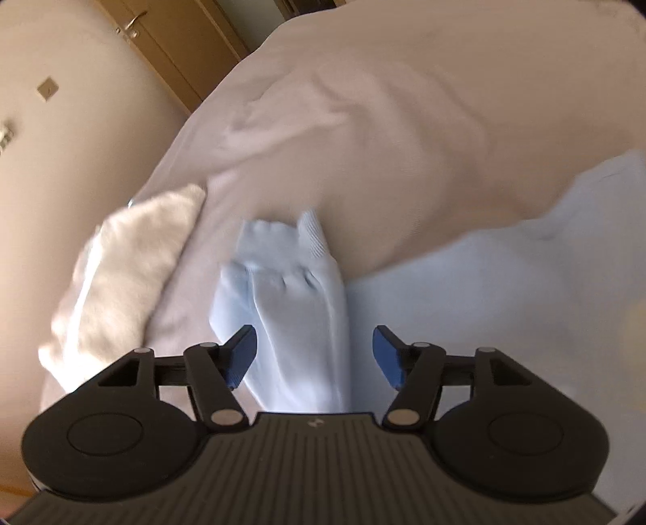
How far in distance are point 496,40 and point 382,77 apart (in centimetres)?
24.7

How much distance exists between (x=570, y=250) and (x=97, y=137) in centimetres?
159.4

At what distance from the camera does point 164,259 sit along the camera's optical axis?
0.319 m

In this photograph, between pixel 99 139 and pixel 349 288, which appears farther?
pixel 99 139

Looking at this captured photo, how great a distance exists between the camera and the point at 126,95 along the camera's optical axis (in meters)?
1.112

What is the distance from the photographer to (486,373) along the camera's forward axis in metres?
0.073

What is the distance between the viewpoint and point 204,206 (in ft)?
1.196

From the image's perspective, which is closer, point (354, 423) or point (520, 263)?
point (354, 423)

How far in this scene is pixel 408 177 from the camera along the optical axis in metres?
0.260

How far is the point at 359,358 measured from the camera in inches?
8.03

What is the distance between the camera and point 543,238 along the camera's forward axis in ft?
0.629

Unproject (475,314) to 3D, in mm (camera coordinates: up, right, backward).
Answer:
(-41, 113, -189)

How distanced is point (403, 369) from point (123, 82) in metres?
1.673

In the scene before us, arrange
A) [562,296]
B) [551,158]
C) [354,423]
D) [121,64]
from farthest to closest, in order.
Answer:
[121,64], [551,158], [562,296], [354,423]

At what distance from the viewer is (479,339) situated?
180 millimetres

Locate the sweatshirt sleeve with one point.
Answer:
(291, 299)

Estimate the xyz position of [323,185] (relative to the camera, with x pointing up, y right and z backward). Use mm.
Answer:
(71, 7, -292)

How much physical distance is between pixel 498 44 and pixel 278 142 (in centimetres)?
39.2
